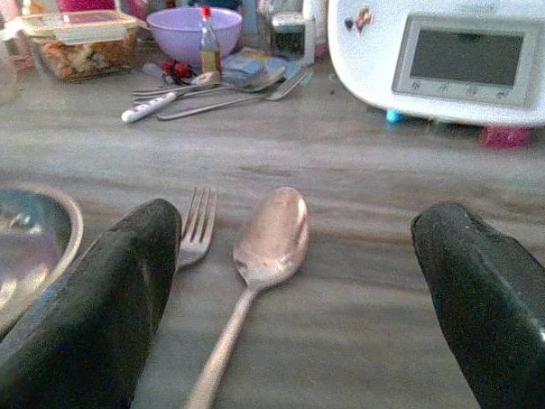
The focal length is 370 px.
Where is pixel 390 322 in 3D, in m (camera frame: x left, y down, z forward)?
(-0.056, 0.056, 0.175)

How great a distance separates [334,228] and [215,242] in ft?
0.244

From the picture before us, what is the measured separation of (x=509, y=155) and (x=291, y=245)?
0.227 m

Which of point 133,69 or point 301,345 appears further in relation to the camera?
point 133,69

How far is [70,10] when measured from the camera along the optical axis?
54.7 centimetres

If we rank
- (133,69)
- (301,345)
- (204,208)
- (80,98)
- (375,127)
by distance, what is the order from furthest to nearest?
(133,69) → (80,98) → (375,127) → (204,208) → (301,345)

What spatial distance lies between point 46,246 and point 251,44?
461 mm

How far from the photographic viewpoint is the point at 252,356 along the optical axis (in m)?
0.161

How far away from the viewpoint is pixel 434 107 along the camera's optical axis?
0.332m

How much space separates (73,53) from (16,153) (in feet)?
0.644

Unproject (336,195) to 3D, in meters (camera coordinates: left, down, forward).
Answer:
(-0.045, -0.007, 0.261)

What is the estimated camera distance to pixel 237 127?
355mm

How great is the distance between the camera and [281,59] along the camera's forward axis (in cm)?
51.3

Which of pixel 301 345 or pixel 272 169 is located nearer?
pixel 301 345

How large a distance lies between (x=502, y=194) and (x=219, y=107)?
0.277 metres

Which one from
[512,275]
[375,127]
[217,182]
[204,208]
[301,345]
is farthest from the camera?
[375,127]

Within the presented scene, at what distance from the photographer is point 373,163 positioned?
0.976ft

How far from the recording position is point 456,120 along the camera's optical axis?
0.329 metres

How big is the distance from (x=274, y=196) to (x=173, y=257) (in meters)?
0.147

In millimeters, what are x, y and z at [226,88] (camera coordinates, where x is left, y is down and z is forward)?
(55, -140, 435)

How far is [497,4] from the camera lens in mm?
330

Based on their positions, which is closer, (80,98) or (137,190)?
(137,190)

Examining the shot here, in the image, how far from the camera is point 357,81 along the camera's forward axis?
35.3cm
